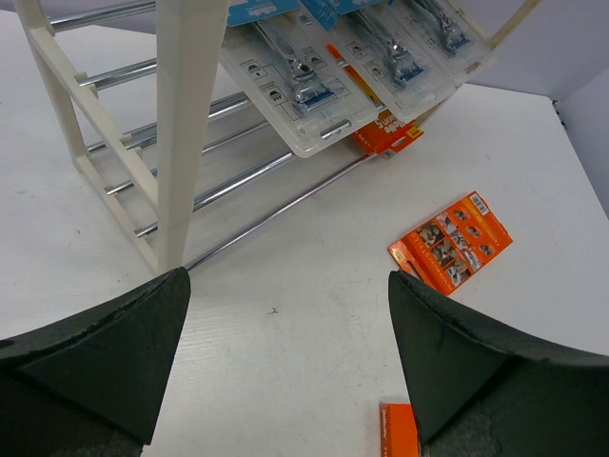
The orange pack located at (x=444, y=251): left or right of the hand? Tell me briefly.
My answer: right.
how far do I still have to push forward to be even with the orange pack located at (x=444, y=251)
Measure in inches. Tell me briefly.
9.1 in or so.
